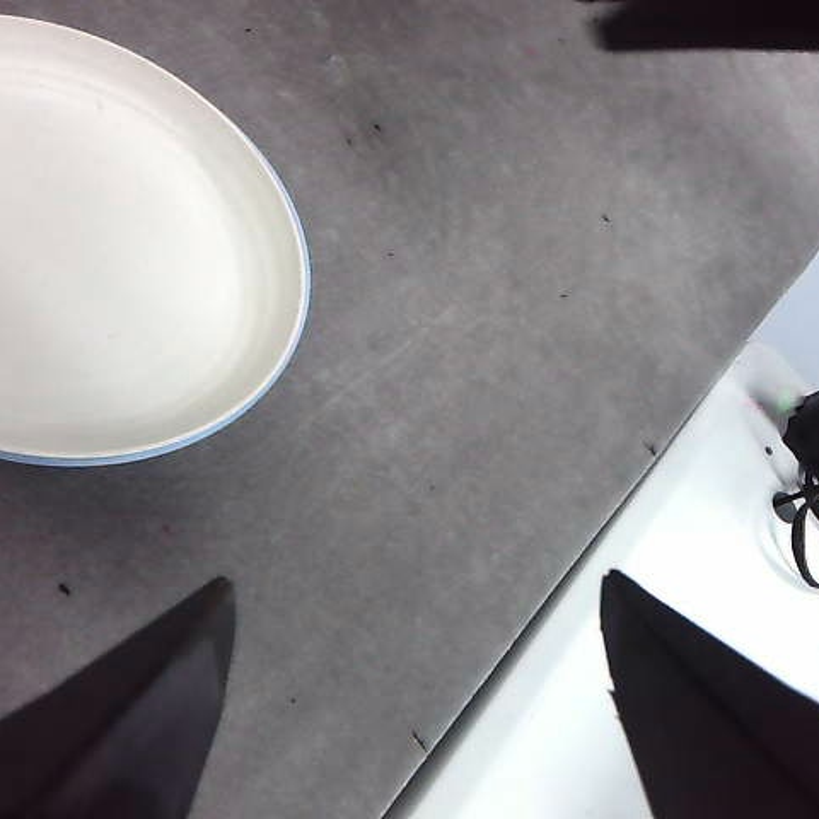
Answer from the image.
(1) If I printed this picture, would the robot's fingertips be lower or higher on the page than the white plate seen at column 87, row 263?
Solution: Lower.
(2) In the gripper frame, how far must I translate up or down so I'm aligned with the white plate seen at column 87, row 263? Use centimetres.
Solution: Up by 1.4 centimetres.
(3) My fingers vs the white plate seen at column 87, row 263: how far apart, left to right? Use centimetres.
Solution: Left by 14.2 centimetres.
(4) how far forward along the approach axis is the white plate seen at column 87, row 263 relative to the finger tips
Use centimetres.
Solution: 22.6 centimetres.
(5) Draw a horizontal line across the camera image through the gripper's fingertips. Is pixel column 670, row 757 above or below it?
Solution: Below.
